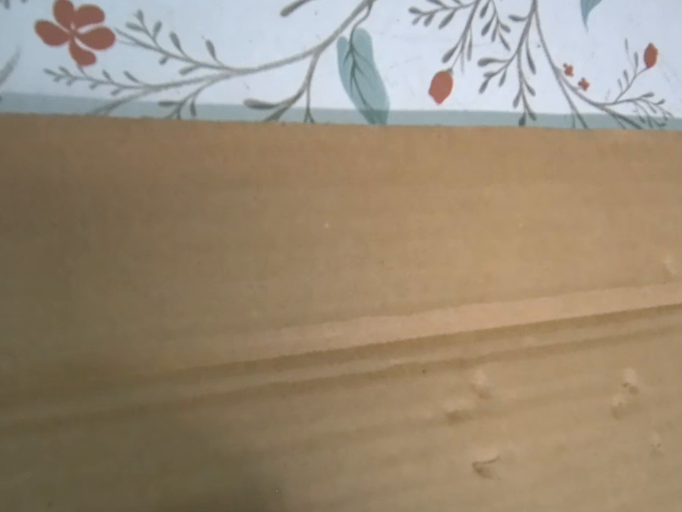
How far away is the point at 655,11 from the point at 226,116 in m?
0.156

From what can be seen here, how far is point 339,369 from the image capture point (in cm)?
11.3

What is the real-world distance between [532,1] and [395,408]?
12.5cm

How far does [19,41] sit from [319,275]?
0.263 feet

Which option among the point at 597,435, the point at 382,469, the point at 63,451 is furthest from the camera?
the point at 597,435

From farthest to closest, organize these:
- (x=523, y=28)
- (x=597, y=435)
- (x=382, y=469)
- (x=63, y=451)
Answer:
(x=523, y=28) → (x=597, y=435) → (x=382, y=469) → (x=63, y=451)

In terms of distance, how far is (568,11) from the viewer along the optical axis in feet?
0.549

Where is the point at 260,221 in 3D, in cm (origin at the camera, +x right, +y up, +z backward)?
(-1.9, 0.7, -11.3)

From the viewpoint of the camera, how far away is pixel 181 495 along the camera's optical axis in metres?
0.095

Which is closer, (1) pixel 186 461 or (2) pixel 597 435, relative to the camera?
(1) pixel 186 461

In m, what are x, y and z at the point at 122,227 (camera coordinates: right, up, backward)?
(-0.047, 0.005, -0.101)

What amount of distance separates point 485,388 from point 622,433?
0.161 ft

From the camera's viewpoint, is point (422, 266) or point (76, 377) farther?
point (422, 266)

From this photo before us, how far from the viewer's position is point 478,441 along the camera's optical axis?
4.84 inches

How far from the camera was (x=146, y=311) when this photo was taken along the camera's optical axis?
0.100 metres

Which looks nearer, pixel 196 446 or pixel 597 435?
pixel 196 446

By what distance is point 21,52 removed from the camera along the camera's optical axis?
10.5 centimetres

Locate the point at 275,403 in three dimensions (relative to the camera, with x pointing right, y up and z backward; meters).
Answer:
(-0.015, -0.032, -0.106)

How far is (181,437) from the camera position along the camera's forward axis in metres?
0.098

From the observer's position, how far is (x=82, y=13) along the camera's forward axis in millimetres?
111

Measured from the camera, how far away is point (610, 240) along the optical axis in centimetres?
15.3

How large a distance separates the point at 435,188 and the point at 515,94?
4.4 centimetres

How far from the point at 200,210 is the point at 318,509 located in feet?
0.227
